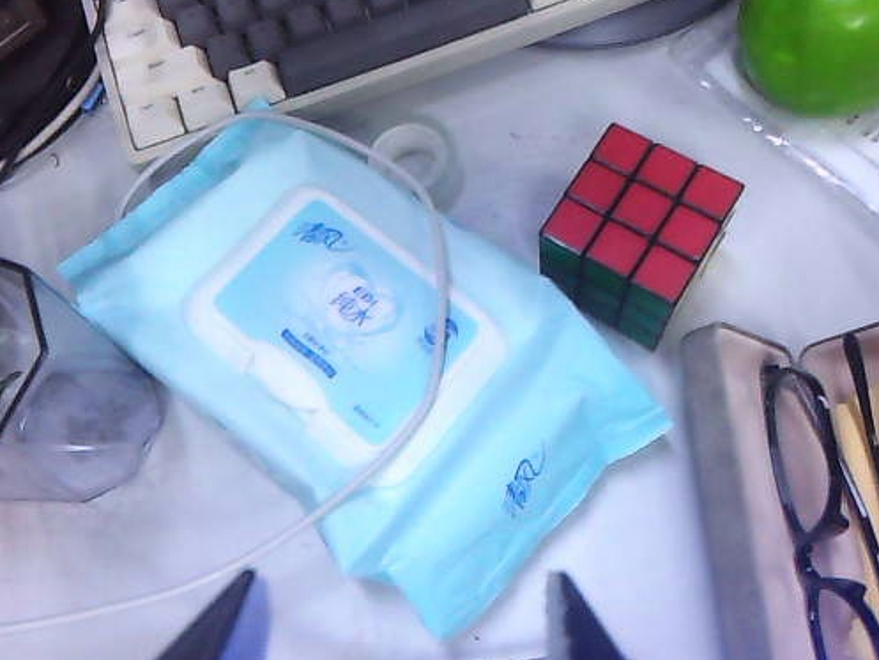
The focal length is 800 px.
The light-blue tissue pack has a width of 4.6 inches.
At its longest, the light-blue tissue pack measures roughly 8.4 inches.
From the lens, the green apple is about 12.3 inches away.
